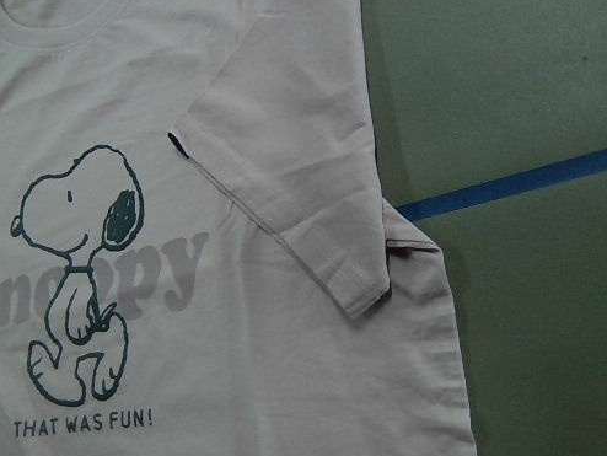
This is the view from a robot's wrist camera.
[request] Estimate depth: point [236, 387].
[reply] I'd estimate 32.5 cm.
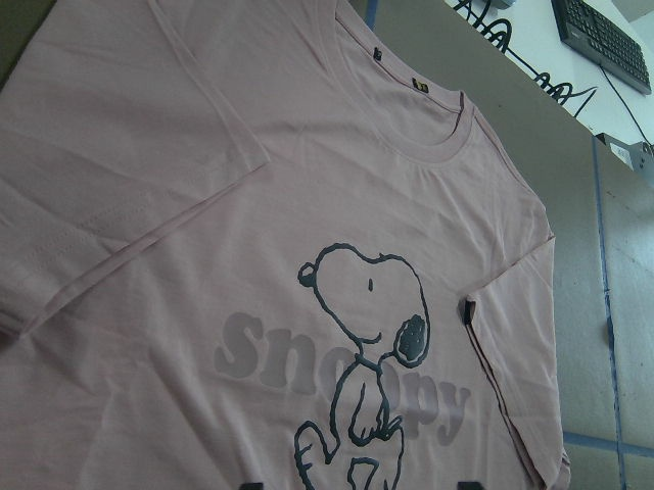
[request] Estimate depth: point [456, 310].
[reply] I'd estimate 38.3 cm.
